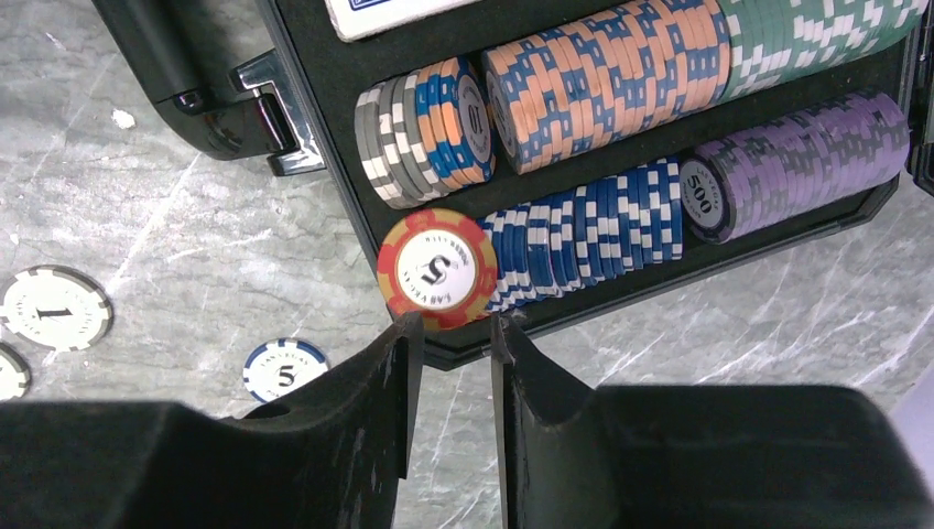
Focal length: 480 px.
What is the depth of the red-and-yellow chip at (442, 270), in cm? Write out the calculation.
Actual span: about 3.9 cm
Endpoints: (384, 243), (492, 293)
Apparent span = sqrt((492 - 384)^2 + (293 - 243)^2) = 119 px
Depth = focal length * actual span / apparent span = 480 * 3.9 / 119 = 15.7 cm
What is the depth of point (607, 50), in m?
0.136
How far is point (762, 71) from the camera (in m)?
0.147
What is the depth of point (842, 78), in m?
0.168
